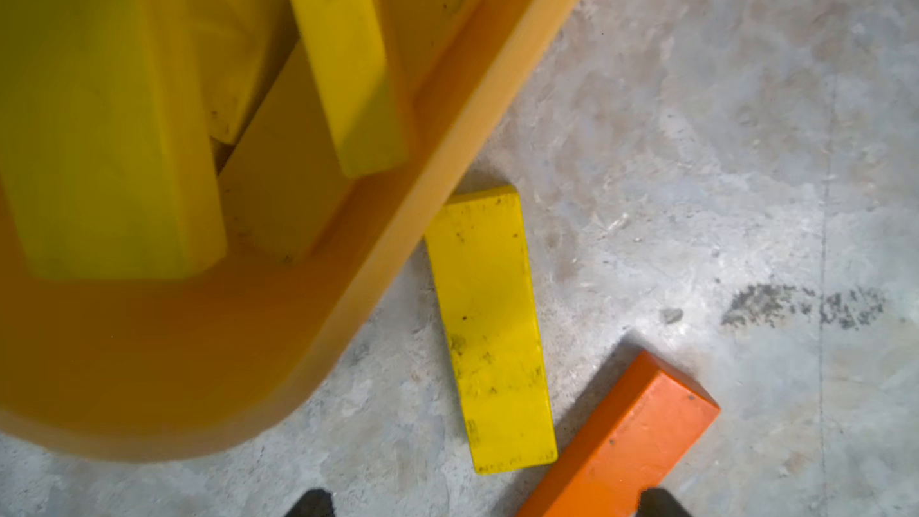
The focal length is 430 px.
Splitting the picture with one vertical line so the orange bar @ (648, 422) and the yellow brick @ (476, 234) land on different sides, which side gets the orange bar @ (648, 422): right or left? right
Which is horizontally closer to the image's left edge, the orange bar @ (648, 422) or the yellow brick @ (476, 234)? the yellow brick
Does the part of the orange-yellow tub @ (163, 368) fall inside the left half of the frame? yes
